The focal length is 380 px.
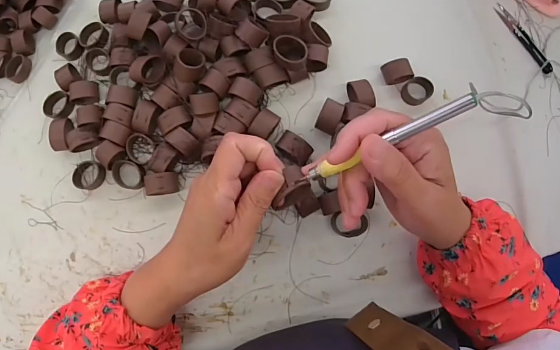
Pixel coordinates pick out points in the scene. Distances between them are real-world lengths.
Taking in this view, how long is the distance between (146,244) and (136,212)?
33 millimetres

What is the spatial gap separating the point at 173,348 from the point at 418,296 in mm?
244

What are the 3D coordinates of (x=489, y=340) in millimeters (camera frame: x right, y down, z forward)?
(220, 149, 304)

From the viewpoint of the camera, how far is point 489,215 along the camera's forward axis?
0.283 meters

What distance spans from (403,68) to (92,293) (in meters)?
0.359

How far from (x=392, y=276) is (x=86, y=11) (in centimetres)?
42.7

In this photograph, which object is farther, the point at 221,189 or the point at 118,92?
the point at 118,92

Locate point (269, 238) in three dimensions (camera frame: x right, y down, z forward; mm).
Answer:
(-9, 58, 345)

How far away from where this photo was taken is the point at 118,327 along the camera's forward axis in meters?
0.247

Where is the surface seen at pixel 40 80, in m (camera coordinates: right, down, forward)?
(-0.255, -0.115, 0.344)

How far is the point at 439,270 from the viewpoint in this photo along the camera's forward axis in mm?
300

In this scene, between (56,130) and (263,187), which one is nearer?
(263,187)

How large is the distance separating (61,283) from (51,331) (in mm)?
62

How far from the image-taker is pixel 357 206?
24.8 centimetres

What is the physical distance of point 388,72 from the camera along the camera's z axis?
353 millimetres

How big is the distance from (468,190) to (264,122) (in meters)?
0.228

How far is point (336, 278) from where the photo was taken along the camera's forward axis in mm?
345

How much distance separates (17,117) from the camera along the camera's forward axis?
0.340 metres

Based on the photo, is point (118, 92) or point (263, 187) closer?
point (263, 187)

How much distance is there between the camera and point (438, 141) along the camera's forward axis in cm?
23.2

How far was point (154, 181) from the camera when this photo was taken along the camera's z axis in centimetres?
32.1
